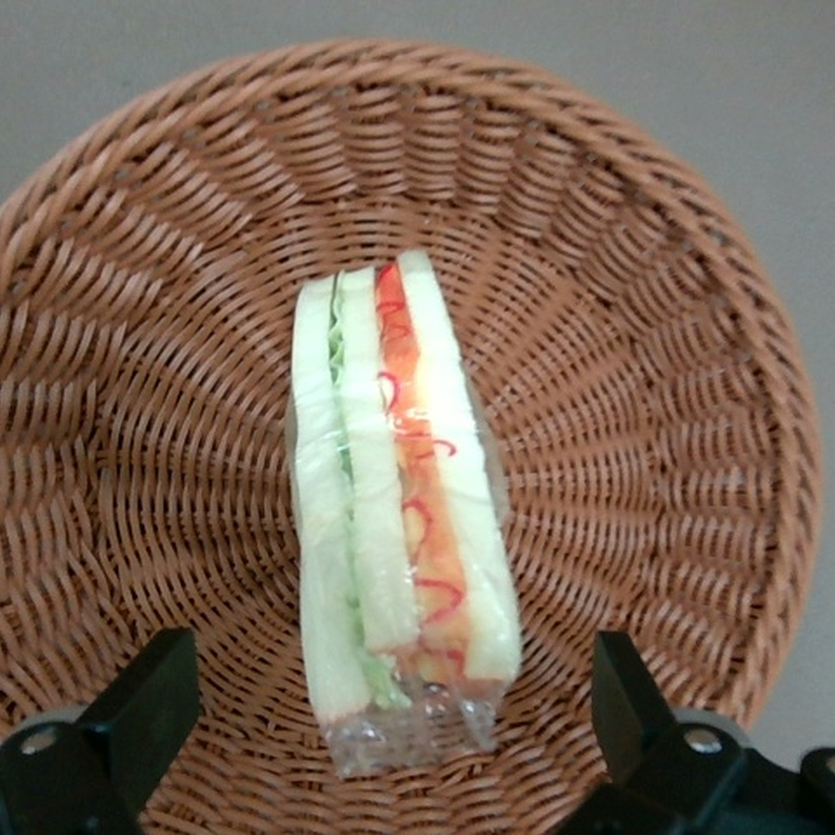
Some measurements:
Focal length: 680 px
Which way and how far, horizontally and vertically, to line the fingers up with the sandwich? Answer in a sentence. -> The planar move that aligns the end effector with the sandwich is 1 mm to the left and 27 mm up.
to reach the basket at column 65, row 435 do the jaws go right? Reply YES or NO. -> NO
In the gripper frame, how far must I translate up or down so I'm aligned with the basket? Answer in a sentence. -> Aligning the fingers with the basket, as seen in the wrist camera, takes a vertical move of 36 mm up.
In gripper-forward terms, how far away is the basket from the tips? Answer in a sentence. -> Depth-wise, along the approach, the basket lies in front of the fingers by 81 mm.
